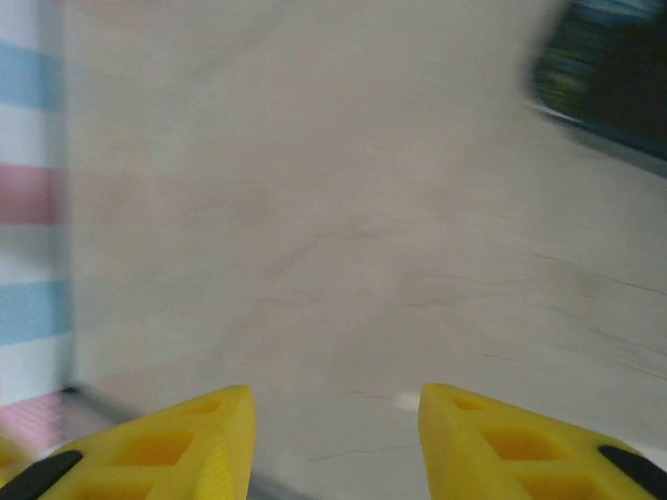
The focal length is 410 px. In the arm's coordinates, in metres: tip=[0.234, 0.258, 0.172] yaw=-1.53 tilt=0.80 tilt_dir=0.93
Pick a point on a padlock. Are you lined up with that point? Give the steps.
Padlock: at (614, 76)
Spot straight below the gripper: (519, 320)
Offset right in the picture ≈ 0.044 m
Offset up in the picture ≈ 0.111 m
Picture right, in the arm's axes = (cos(yaw), sin(yaw)) = (cos(-1.53), sin(-1.53)) = (0.041, -0.999)
Picture up, in the arm's axes = (-sin(yaw), cos(yaw)) = (0.999, 0.041)
Move = offset right × picture right + offset up × picture up = 0.044 × (0.041, -0.999) + 0.111 × (0.999, 0.041) = (0.113, -0.039) m
Goal = tip + move = (0.234, 0.258) + (0.113, -0.039) = (0.347, 0.219) m
Distance to move = √(0.113² + (-0.039)²) = 0.120 m
Lined up (within 0.02 m)? 0.120 ≥ 0.02, so no
